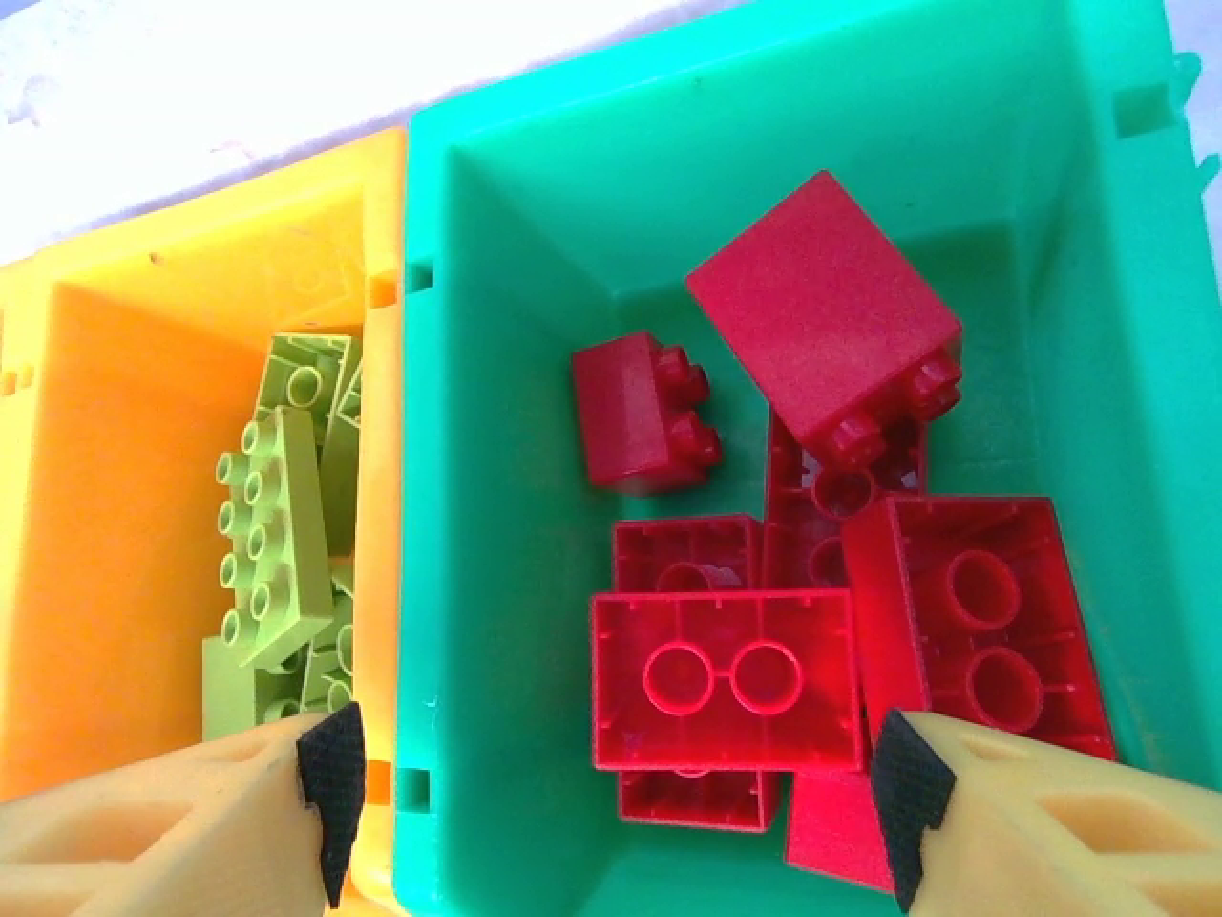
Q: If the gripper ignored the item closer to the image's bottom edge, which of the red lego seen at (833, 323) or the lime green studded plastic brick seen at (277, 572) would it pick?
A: The red lego.
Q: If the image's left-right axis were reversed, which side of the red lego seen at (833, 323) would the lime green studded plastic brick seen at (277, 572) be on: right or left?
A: Right.
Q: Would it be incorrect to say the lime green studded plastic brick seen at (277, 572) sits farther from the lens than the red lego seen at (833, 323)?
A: No.
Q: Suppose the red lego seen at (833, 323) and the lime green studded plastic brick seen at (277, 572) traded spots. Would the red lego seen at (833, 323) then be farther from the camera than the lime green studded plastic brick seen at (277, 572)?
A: Yes.
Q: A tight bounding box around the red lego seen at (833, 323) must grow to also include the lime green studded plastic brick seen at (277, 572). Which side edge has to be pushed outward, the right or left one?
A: Left.
